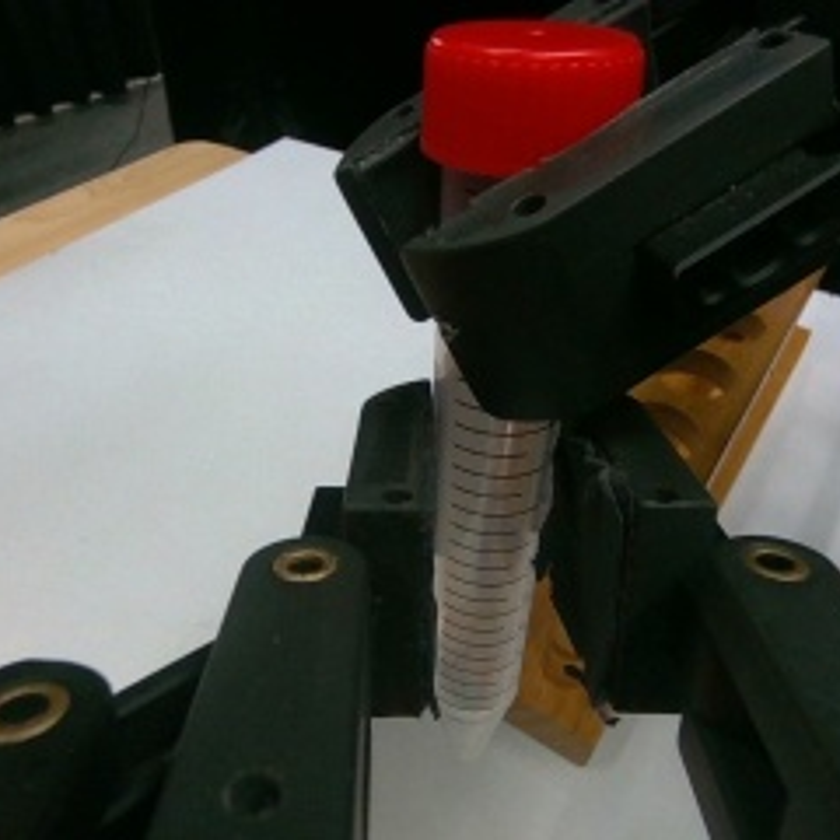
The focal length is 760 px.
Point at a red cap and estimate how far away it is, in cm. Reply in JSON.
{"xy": [530, 78], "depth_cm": 6.6}
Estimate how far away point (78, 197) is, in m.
0.515
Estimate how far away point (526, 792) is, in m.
0.209
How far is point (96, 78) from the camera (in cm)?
225.6
